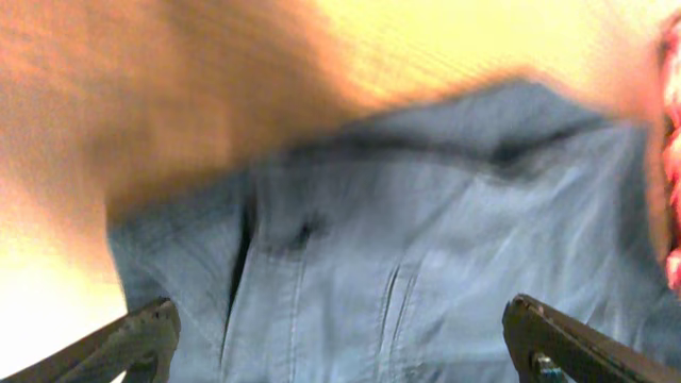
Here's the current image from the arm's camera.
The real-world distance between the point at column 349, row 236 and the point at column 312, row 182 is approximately 42 millimetres.
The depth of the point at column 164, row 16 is 169 millimetres.
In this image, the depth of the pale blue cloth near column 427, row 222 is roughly 250 millimetres.
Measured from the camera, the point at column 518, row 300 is 90 millimetres away.
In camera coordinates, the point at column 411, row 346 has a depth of 241 millimetres.
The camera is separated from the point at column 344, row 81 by 220 millimetres.
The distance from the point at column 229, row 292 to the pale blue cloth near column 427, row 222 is 142 millimetres.
